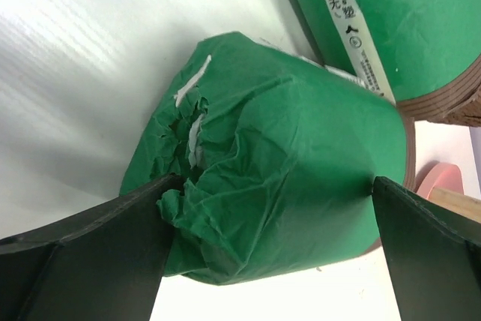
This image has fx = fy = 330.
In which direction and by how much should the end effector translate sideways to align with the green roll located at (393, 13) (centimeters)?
6.2 right

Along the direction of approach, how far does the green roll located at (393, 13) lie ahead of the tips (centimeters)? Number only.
8.6

